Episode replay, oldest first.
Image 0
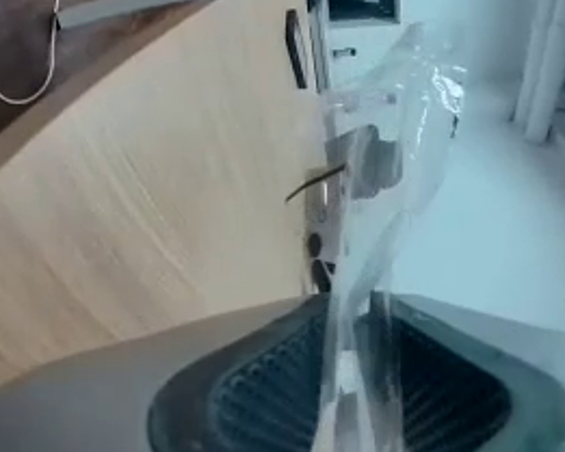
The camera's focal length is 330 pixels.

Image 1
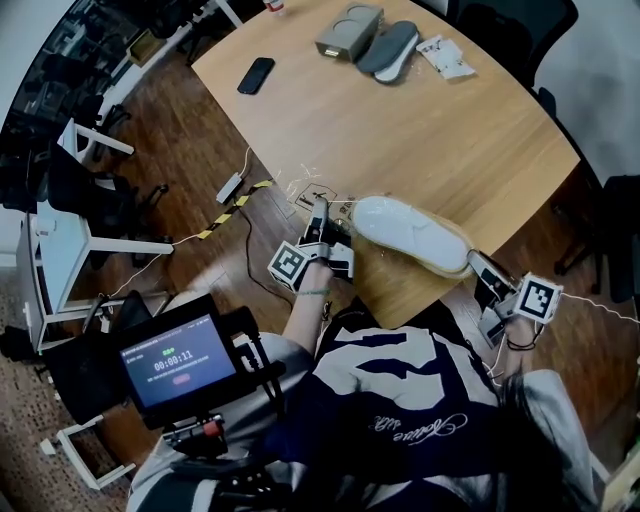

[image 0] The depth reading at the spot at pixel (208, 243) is 0.209 m.
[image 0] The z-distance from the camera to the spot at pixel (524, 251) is 1.635 m.
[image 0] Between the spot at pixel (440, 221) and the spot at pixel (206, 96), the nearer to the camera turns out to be the spot at pixel (206, 96).
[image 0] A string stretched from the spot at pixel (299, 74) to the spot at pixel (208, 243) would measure 0.453 m.
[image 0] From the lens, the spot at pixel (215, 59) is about 0.211 m away.
